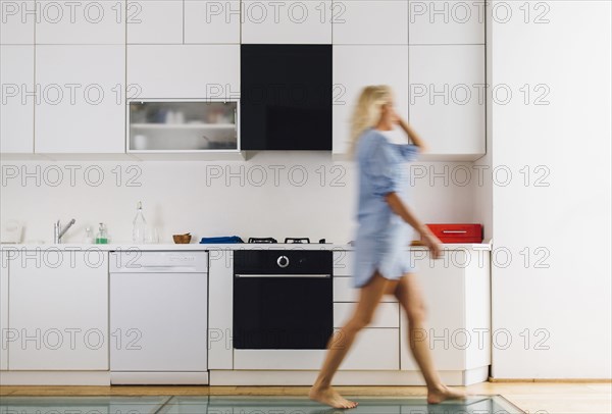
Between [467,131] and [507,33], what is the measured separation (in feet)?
2.01

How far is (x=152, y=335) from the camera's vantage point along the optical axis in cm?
397

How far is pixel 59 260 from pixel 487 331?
2491mm

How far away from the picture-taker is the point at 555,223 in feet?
13.5

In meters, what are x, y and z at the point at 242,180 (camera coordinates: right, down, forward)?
(-0.42, -0.17, 4.63)

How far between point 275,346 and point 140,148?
1457 mm

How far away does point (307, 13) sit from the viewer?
4.33 metres

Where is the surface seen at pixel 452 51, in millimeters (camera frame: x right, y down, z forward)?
(891, -947, 4297)

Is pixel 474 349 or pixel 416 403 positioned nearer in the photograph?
pixel 416 403

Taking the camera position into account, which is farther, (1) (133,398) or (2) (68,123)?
(2) (68,123)

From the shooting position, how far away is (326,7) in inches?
170

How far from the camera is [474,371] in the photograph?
405 centimetres

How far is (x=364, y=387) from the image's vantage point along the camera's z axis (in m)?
3.95

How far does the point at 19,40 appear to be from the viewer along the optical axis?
14.1ft

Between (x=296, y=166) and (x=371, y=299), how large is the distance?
1.76 meters

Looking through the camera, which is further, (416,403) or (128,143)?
(128,143)

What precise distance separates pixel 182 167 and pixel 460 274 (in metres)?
1.92

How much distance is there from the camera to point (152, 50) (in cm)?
429

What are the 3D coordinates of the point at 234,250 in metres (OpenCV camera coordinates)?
(-0.41, 0.25, 4.00)

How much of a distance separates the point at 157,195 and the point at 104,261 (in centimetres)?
76

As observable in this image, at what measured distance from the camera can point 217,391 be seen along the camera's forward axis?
3840mm
